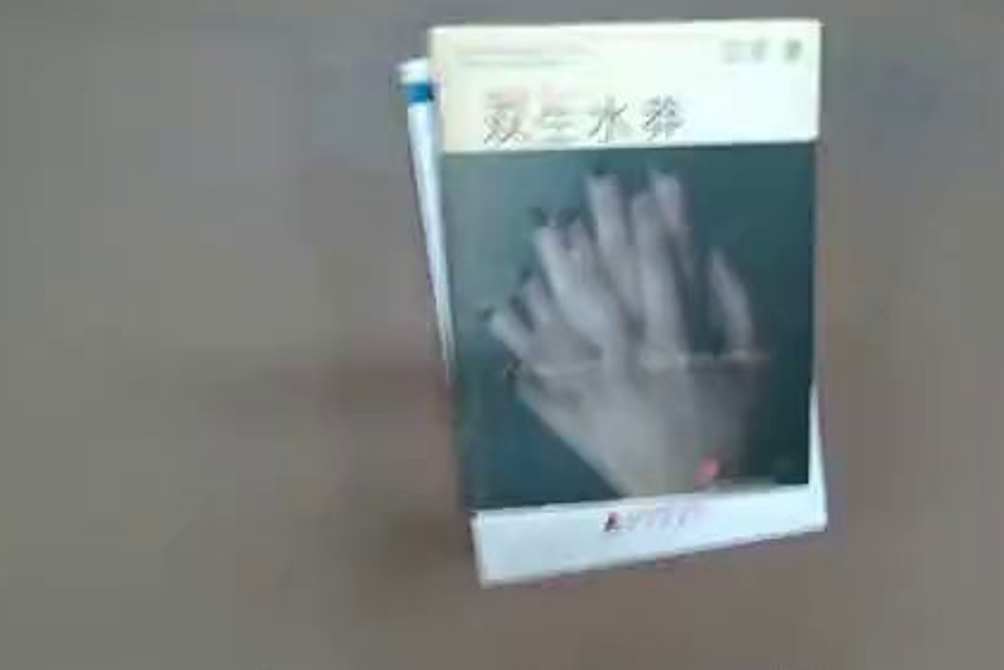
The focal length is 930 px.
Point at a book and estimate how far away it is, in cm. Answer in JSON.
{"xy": [618, 172], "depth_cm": 39.7}
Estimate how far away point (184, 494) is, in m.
0.455
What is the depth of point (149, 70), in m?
0.413
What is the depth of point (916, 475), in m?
0.508
